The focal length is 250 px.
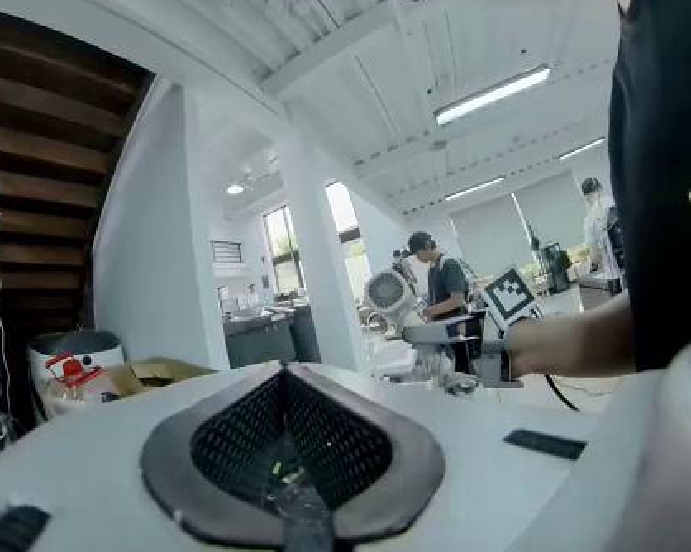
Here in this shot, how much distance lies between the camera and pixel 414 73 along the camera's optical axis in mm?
1557

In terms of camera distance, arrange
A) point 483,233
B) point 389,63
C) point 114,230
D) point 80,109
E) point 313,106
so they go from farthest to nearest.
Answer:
1. point 483,233
2. point 313,106
3. point 389,63
4. point 114,230
5. point 80,109

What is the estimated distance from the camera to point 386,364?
1.79 meters

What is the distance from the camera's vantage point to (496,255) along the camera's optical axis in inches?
218.68

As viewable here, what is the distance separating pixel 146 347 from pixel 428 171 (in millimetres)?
4668

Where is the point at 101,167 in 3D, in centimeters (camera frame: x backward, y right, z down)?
(-98.6, -150.1, -65.9)

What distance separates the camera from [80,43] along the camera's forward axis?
0.47m

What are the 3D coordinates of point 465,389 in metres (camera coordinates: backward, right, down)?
(-0.343, 0.172, 0.159)

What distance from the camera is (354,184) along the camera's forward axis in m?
3.15

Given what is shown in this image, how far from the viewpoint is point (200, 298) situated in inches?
35.17

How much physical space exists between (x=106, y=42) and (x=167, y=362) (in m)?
1.57

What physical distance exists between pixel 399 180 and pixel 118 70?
4.31m

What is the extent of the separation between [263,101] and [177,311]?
1.40 m

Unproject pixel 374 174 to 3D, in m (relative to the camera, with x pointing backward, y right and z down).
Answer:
(-3.178, 0.421, -1.326)

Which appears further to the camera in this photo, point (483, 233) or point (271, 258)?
point (483, 233)

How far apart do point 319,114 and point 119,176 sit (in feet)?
6.02

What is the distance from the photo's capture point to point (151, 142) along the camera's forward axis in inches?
42.54

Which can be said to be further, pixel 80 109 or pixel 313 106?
pixel 313 106

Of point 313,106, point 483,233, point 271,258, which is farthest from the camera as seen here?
point 483,233

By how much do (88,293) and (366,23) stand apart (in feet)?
10.31

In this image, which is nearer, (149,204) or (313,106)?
(149,204)

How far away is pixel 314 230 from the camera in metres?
1.64

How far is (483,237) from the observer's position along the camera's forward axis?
18.438 feet
